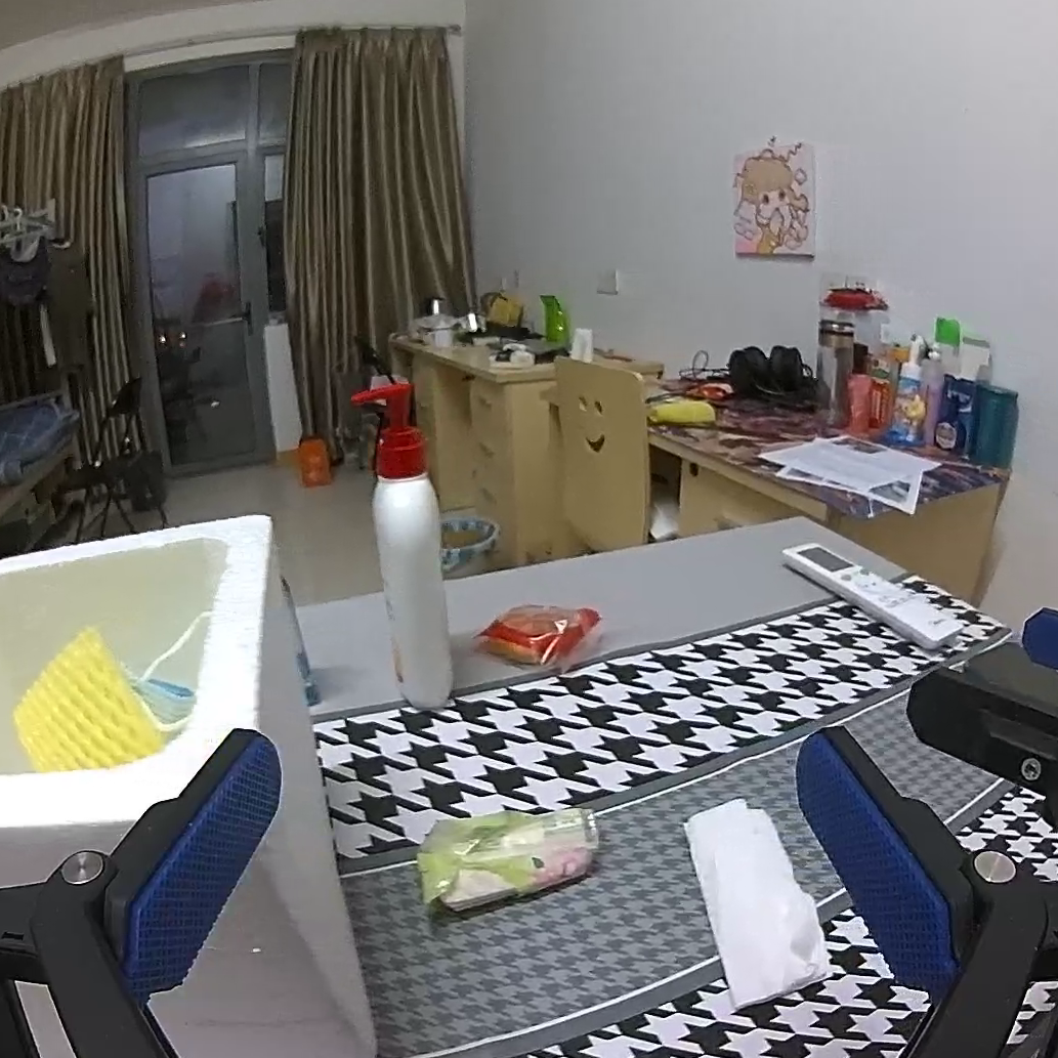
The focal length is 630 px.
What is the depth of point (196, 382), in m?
3.349
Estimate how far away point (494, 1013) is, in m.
0.203
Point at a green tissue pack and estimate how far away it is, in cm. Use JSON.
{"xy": [506, 858], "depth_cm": 25.4}
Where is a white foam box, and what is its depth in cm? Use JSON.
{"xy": [37, 806], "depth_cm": 9.7}
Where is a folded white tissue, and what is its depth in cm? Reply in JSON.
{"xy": [756, 902], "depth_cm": 23.3}
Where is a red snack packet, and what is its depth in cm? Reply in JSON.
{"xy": [540, 633], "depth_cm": 43.6}
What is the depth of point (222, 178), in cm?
296.0
